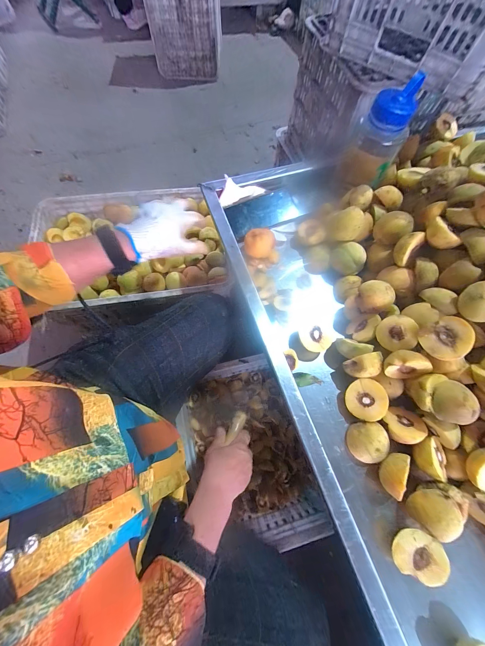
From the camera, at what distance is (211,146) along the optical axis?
4.374ft

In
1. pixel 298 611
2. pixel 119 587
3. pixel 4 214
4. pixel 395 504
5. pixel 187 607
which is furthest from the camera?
pixel 4 214

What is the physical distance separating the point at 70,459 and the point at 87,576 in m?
0.083

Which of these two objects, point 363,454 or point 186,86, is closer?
point 363,454

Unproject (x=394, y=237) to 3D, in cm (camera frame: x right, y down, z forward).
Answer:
(27.3, -15.3, 43.1)

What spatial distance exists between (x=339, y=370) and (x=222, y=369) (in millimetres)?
248

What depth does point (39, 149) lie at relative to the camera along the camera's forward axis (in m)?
1.224

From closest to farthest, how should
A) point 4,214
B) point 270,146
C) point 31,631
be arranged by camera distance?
point 31,631 → point 4,214 → point 270,146

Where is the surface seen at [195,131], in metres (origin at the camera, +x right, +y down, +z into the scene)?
(-0.278, -1.121, 1.409)

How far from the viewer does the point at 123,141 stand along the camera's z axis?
1288mm

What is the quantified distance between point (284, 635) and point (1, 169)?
1873 mm

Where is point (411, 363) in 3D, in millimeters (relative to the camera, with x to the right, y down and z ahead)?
(249, 60, 353)

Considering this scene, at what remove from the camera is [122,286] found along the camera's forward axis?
0.611m

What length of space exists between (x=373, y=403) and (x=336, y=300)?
0.202 metres

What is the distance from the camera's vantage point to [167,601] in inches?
9.25

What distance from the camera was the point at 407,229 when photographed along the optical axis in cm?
41.9

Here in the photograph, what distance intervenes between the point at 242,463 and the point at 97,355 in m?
0.295

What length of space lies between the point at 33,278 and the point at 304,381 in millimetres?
408

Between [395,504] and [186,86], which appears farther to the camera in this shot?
[186,86]

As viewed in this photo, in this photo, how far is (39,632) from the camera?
0.146 m

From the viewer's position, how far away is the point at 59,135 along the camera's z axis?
1302mm

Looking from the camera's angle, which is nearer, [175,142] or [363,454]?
[363,454]

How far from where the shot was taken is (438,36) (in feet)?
1.438
